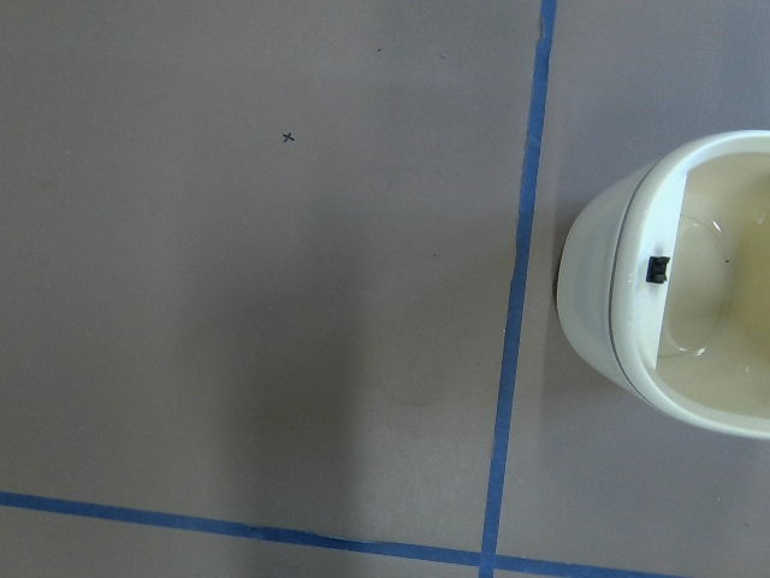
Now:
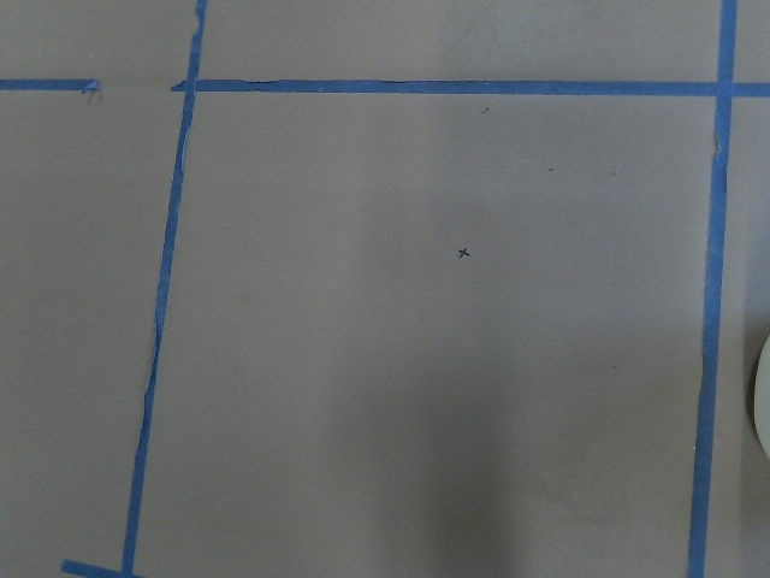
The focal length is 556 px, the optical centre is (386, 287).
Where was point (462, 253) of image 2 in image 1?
[287, 137]
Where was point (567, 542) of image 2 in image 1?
[384, 425]
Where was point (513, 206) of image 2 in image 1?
[339, 88]
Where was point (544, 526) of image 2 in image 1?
[363, 411]
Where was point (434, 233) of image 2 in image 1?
[258, 114]
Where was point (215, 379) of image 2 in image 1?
[20, 273]
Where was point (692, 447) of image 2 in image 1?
[502, 331]
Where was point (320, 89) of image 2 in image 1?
out of view
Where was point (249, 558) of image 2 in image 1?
[65, 457]
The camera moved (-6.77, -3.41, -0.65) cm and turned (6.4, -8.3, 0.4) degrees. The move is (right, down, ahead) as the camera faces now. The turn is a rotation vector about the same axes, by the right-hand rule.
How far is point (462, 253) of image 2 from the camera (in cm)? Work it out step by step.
In image 1: (287, 137)
Lens distortion: small
Without the rotation = (287, 137) rotated by (-6.4, 8.3, -0.4) degrees = (369, 204)
Parallax in x = 369 - 462 = -93 px
Pixels from centre = 369 - 386 = -17 px
Depth = (focal length · move right - pixels from centre · move ahead) / parallax = (556 · (-6.77) - (-17) · (-0.65)) / (-93) = (-3764.12 - 11.05) / (-93) = -3775.17 / (-93) = 40.6 cm
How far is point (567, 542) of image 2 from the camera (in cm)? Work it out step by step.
In image 1: (384, 425)
Lens distortion: small
Without the rotation = (384, 425) rotated by (-6.4, 8.3, -0.4) degrees = (468, 495)
Parallax in x = 468 - 567 = -99 px
Pixels from centre = 468 - 386 = 82 px
Depth = (focal length · move right - pixels from centre · move ahead) / parallax = (556 · (-6.77) - 82 · (-0.65)) / (-99) = (-3764.12 - (-53.3)) / (-99) = -3710.82 / (-99) = 37.5 cm
